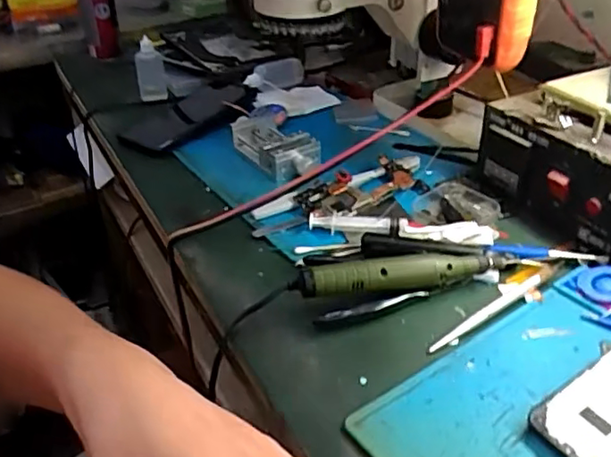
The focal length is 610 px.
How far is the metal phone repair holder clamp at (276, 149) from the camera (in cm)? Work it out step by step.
Edge pixels: (242, 116), (309, 170)
True span ≈ 9.3 cm
Span in pixels = √((309 − 242)² + (170 − 116)²) = 86 px
Depth = focal length × true span ÷ span in pixels = 610 × 9.3 ÷ 86 = 66.0 cm
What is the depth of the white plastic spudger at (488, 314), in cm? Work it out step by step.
Edge pixels: (427, 353), (540, 276)
True span ≈ 9.9 cm
Span in pixels = √((540 − 427)² + (353 − 276)²) = 137 px
Depth = focal length × true span ÷ span in pixels = 610 × 9.9 ÷ 137 = 44.1 cm
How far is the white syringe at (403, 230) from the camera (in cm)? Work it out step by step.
Edge pixels: (308, 224), (498, 234)
True span ≈ 16.3 cm
Span in pixels = √((498 − 308)² + (234 − 224)²) = 190 px
Depth = focal length × true span ÷ span in pixels = 610 × 16.3 ÷ 190 = 52.3 cm
